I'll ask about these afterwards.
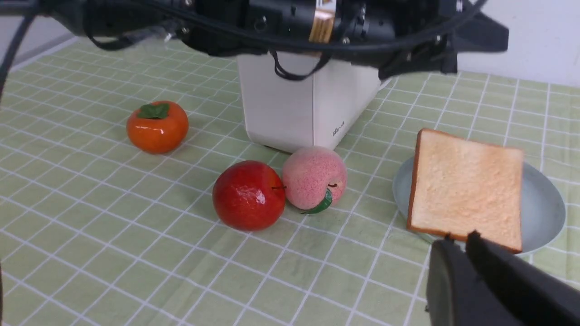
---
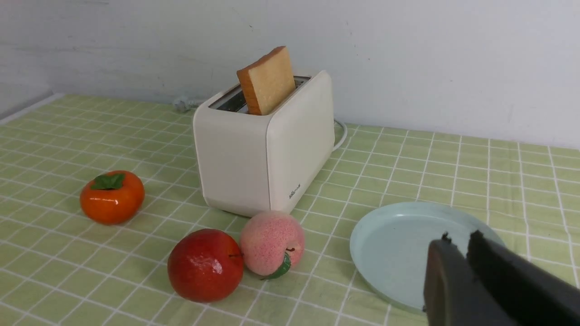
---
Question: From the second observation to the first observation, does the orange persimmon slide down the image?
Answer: no

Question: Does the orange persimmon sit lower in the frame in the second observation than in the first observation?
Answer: yes

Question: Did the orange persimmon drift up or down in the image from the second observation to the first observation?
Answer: up

